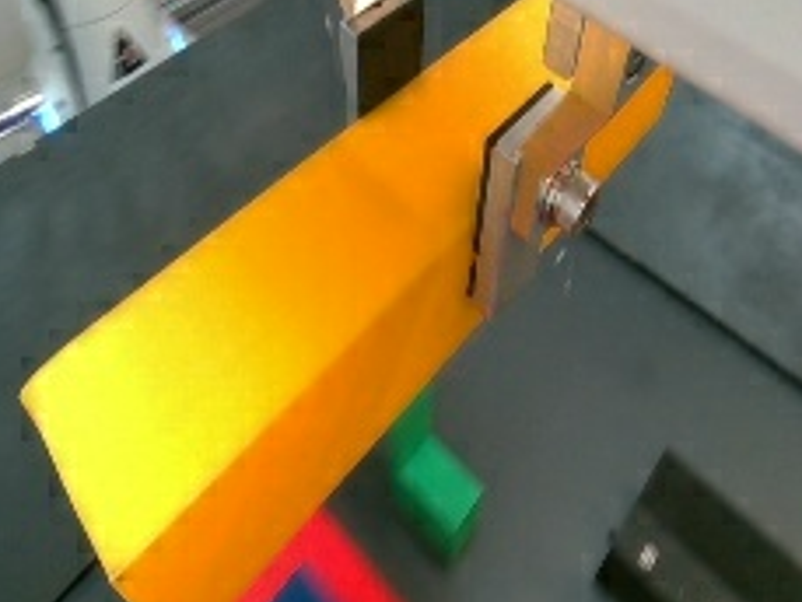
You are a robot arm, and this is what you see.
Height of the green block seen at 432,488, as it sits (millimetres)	46
